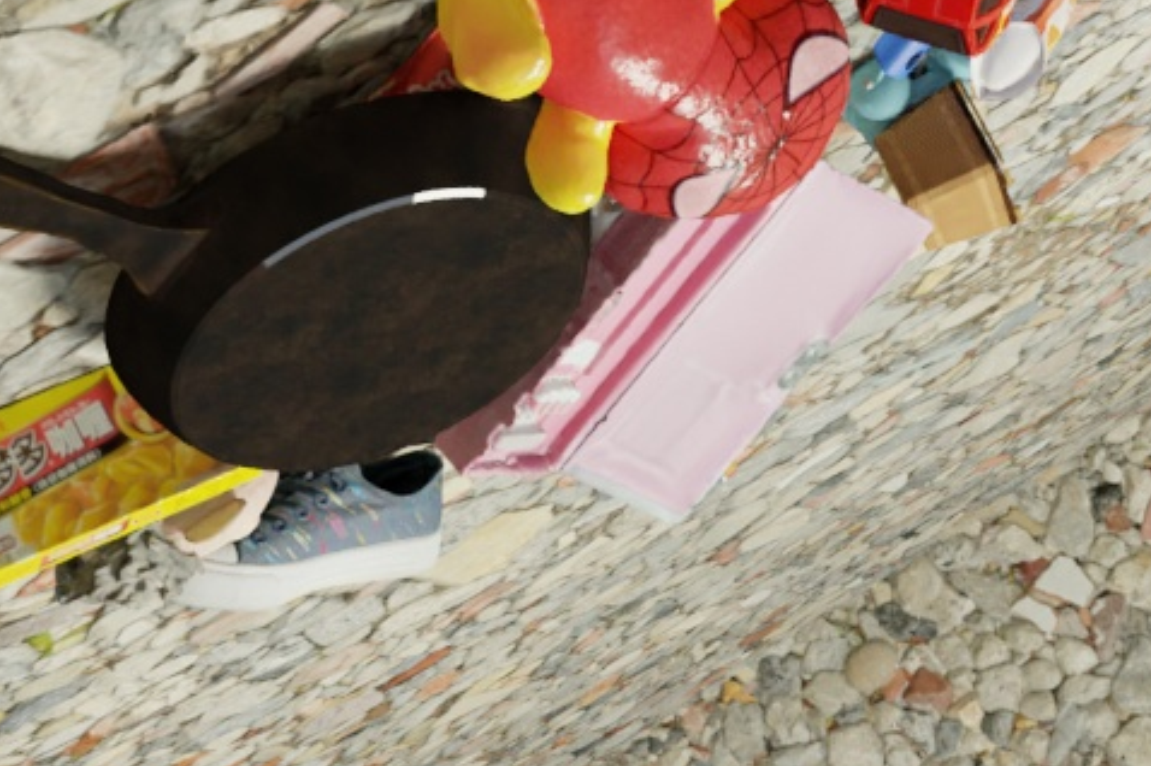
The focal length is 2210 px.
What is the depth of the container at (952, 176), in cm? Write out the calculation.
Opposite edges: (914, 105), (979, 237)
Real span parallel to the image plane: about 8.5 cm
Apparent span = sqrt((979 - 914)^2 + (237 - 105)^2) = 147 px
Distance = focal length * real span / apparent span = 2210 * 8.5 / 147 = 127.8 cm
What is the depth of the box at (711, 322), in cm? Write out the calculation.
Opposite edges: (440, 449), (926, 225)
Real span parallel to the image plane: about 27.5 cm
Apparent span = sqrt((926 - 440)^2 + (449 - 225)^2) = 535 px
Distance = focal length * real span / apparent span = 2210 * 27.5 / 535 = 113.6 cm
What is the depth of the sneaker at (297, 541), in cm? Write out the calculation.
Opposite edges: (192, 563), (444, 503)
Real span parallel to the image plane: about 15.7 cm
Apparent span = sqrt((444 - 192)^2 + (563 - 503)^2) = 259 px
Distance = focal length * real span / apparent span = 2210 * 15.7 / 259 = 134.0 cm
